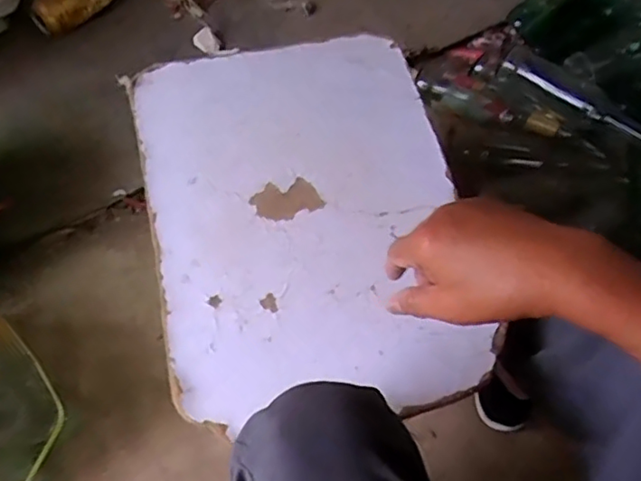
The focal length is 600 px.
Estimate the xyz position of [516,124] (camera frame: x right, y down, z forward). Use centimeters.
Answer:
(31.1, -18.4, 95.4)

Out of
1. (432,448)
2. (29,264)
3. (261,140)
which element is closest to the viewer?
(261,140)

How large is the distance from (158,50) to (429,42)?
463 millimetres

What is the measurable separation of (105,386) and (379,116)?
1.717 ft

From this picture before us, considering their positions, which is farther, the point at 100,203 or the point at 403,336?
the point at 100,203

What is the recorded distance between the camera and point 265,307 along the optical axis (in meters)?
0.590

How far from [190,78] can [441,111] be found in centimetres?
45.0

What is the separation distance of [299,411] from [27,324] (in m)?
0.636

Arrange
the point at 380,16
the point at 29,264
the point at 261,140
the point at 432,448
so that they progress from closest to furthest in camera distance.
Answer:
1. the point at 261,140
2. the point at 432,448
3. the point at 29,264
4. the point at 380,16

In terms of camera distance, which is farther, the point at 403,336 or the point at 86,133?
the point at 86,133

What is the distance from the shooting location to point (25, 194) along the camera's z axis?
922 millimetres

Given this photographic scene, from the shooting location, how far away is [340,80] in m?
0.697

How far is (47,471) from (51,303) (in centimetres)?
23.4

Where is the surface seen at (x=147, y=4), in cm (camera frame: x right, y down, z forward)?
(-30.2, -41.4, 105.6)

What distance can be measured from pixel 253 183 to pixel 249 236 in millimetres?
63

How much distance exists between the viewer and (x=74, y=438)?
797mm

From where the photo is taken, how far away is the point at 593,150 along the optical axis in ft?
3.192

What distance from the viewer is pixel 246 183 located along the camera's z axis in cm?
65.1

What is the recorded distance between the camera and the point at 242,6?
1.073 meters

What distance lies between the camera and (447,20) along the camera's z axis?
1.053 metres

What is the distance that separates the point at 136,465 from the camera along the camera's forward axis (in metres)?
0.779

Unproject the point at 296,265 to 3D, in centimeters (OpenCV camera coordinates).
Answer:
(-2.4, 2.5, 60.8)

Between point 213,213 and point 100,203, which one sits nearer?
point 213,213
